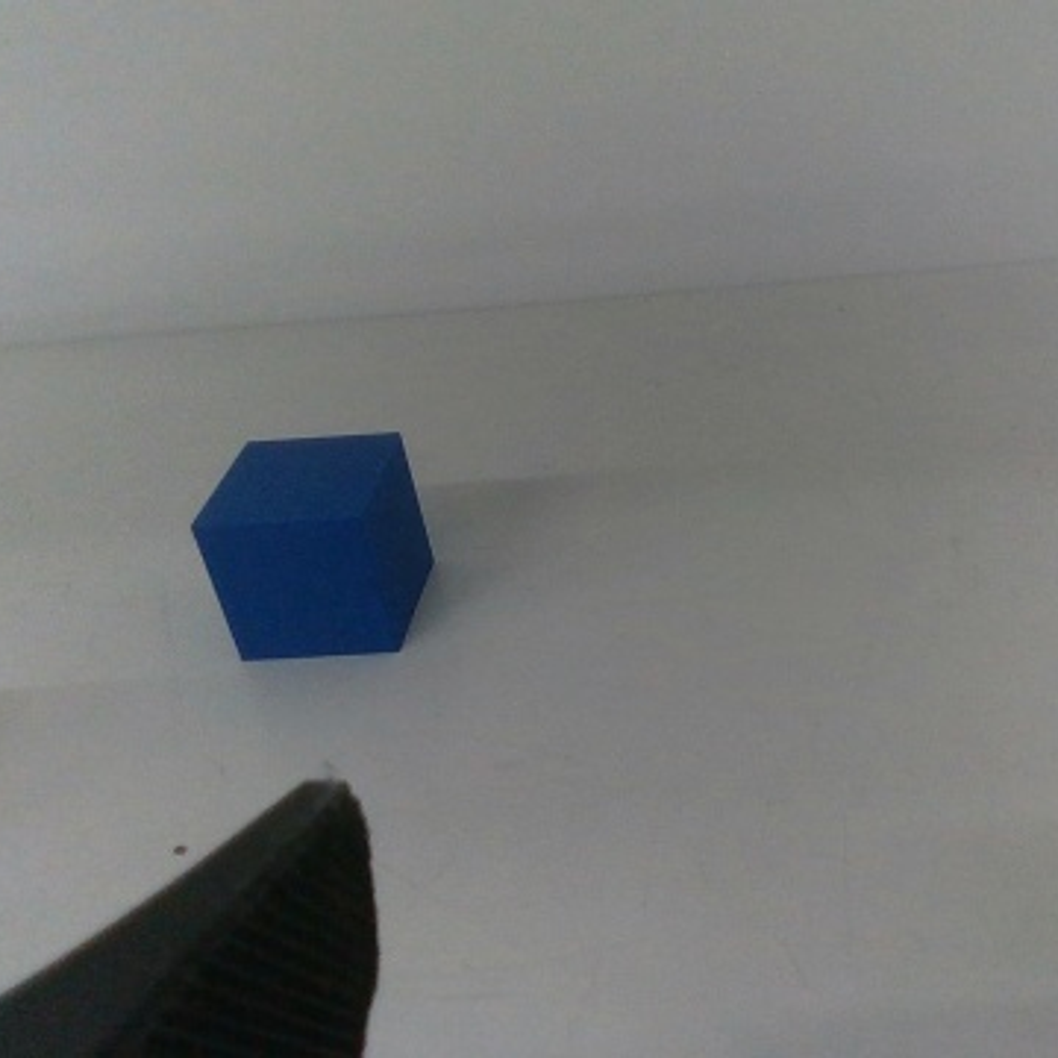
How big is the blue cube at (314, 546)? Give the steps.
Actual size ≈ 7.4 cm
Edge pixels: (199, 554), (428, 540)
Size in pixels = sqrt((428 - 199)^2 + (554 - 540)^2) = 229 px
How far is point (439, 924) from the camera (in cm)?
32.1
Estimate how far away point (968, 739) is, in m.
0.36
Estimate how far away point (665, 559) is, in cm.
44.9
